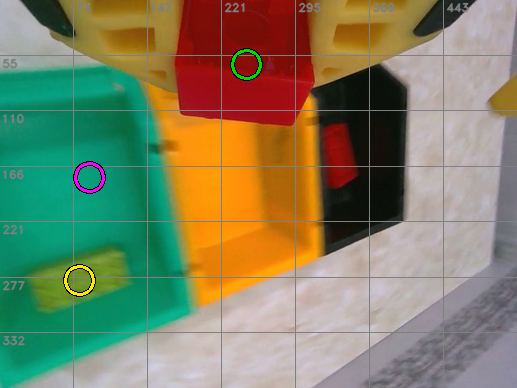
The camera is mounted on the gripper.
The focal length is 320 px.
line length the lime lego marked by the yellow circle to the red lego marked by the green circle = 10 inches
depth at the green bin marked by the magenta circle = 10 inches
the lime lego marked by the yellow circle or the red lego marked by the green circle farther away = The lime lego
